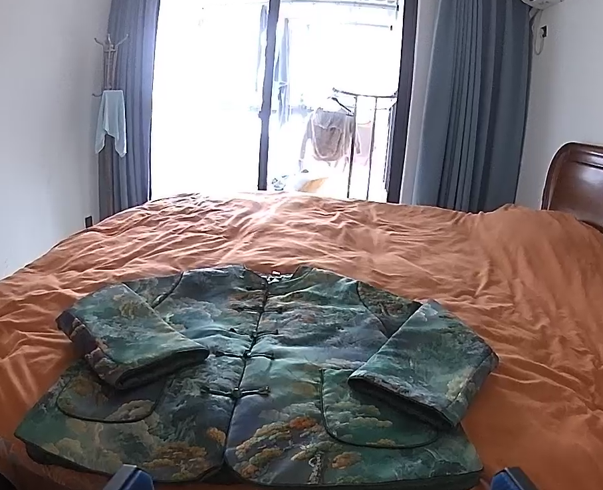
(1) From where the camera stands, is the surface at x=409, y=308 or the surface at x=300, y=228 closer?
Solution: the surface at x=409, y=308
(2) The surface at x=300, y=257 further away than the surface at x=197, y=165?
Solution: no
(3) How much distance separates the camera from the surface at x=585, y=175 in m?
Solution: 1.61 m
